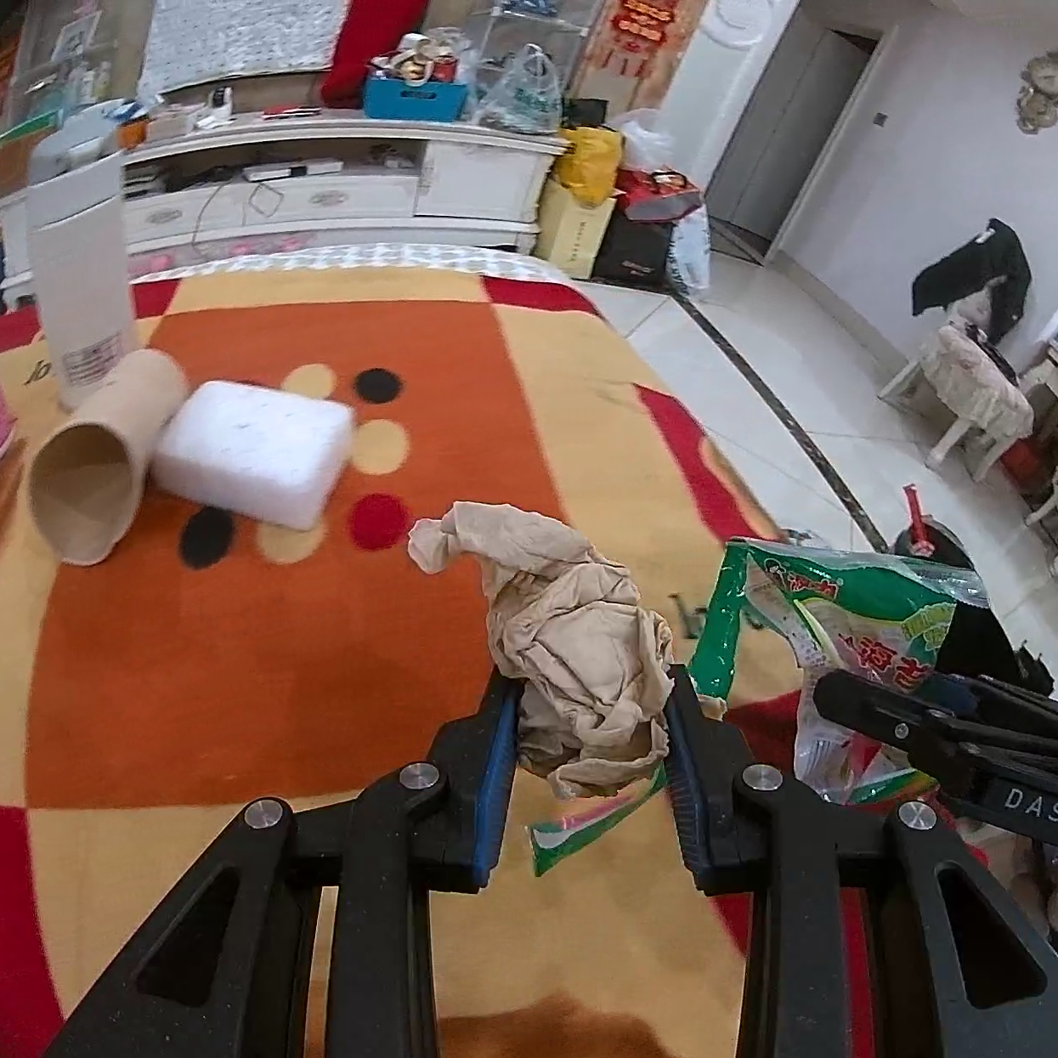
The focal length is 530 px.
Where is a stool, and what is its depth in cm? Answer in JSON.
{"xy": [979, 409], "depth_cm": 152.6}
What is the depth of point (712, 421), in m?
1.353
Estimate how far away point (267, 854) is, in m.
0.056
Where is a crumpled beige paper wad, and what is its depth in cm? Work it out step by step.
Location: (575, 647)
Opposite edges: (493, 505), (640, 780)
Apparent size = sqrt((640 - 493)^2 + (780 - 505)^2) = 312 px
Real size ≈ 6.7 cm
Depth = focal length * real size / apparent size = 530 * 6.7 / 312 = 11.4 cm
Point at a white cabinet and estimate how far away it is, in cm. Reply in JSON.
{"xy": [325, 196], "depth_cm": 114.7}
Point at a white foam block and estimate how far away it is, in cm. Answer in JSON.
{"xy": [252, 451], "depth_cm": 18.4}
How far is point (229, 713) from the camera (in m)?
0.150
